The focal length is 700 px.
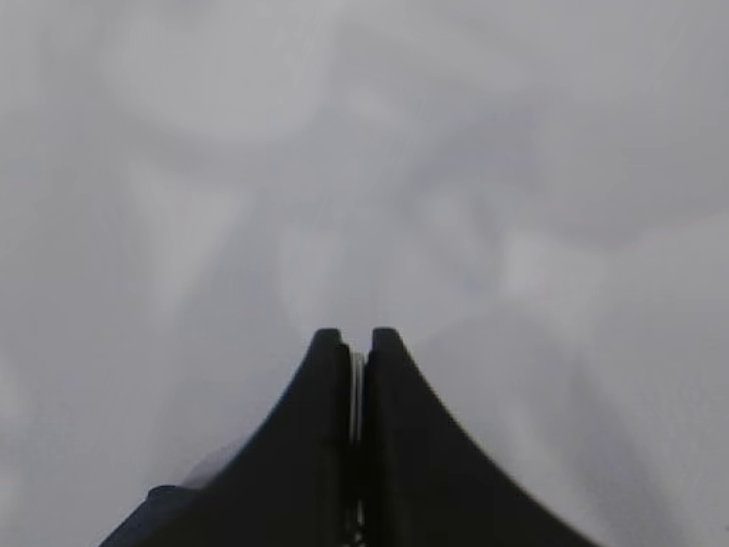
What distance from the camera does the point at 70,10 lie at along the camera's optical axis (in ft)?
0.878

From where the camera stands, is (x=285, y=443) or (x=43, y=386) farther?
(x=43, y=386)

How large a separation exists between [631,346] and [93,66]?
210 mm

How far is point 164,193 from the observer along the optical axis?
23.9 cm

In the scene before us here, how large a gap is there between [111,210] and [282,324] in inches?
3.15

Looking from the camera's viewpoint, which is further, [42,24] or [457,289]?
[42,24]

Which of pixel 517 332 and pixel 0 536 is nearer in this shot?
pixel 517 332

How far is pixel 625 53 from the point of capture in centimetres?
19.2

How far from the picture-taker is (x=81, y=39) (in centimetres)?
26.3

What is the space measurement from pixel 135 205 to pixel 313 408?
172 mm

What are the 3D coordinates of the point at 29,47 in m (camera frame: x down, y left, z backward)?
(-0.089, 0.132, -0.272)

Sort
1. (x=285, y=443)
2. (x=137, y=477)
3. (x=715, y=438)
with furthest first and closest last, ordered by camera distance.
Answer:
(x=137, y=477), (x=715, y=438), (x=285, y=443)

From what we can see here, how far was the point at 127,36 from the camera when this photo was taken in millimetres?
255

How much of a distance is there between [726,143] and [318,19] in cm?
12.9

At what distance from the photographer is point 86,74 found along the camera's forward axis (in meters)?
0.260

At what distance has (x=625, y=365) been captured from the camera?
0.181 meters

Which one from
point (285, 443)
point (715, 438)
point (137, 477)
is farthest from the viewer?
point (137, 477)

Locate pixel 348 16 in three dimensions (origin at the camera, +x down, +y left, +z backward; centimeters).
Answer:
(-8.4, 0.5, -22.4)

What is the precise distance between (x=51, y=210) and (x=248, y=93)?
0.285ft

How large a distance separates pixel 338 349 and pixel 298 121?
133mm

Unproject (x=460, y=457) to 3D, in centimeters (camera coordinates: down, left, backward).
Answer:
(2.1, -1.1, -8.1)

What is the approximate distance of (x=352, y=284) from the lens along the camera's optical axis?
21.0 cm

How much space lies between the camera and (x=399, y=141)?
0.693ft
